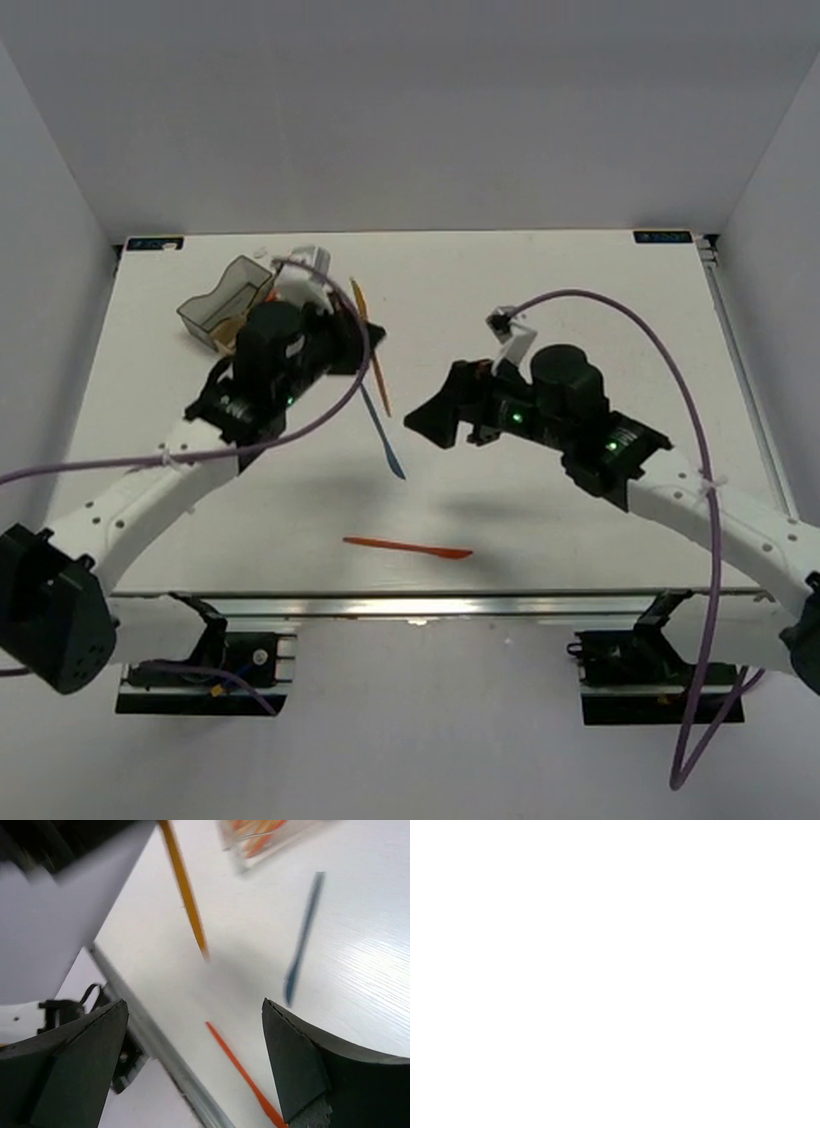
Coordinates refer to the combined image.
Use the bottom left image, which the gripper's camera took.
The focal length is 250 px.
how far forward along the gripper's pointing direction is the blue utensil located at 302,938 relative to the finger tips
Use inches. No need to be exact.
7
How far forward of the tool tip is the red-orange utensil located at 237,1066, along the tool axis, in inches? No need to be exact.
2
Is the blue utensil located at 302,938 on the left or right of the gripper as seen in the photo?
right
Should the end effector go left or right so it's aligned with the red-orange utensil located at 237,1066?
right
